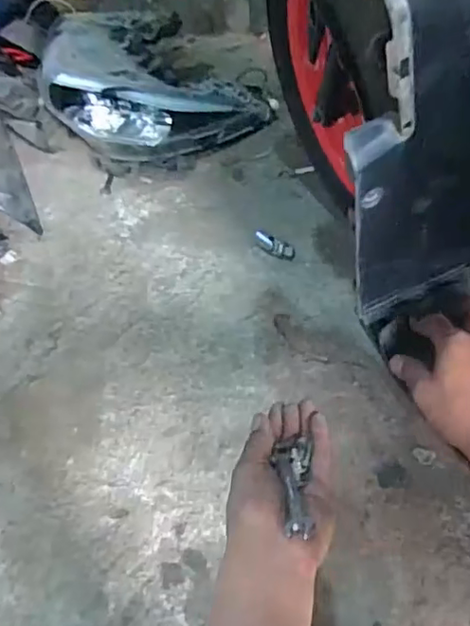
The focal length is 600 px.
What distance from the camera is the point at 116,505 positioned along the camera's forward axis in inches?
28.92

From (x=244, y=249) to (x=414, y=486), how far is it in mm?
466

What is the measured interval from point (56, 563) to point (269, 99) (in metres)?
0.879

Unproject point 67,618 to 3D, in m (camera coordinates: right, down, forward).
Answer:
(-0.182, 0.335, 0.657)

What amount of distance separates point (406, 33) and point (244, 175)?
872 mm

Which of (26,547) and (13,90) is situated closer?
(26,547)

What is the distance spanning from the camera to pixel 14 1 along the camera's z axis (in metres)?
1.381

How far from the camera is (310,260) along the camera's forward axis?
36.65 inches

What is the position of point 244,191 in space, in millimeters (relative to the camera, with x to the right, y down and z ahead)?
(19, -220, 1082)

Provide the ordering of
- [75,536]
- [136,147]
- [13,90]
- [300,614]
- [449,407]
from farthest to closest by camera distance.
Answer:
[13,90] > [136,147] > [75,536] > [449,407] > [300,614]

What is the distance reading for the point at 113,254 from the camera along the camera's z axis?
100.7 cm

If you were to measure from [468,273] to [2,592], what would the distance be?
61.4 cm

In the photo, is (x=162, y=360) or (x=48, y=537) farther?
(x=162, y=360)

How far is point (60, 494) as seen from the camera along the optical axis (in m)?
0.749

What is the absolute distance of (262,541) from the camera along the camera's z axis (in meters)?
0.357

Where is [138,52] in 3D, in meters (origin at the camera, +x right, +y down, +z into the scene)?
(-0.179, -0.488, 1.130)

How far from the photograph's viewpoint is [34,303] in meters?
0.959

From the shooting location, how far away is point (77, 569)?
686mm

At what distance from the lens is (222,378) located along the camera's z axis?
81.7 centimetres

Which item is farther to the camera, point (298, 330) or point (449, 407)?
point (298, 330)

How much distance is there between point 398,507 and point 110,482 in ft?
1.164

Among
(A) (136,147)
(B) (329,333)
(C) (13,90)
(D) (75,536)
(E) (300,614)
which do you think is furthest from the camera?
(C) (13,90)

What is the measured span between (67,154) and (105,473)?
716 mm
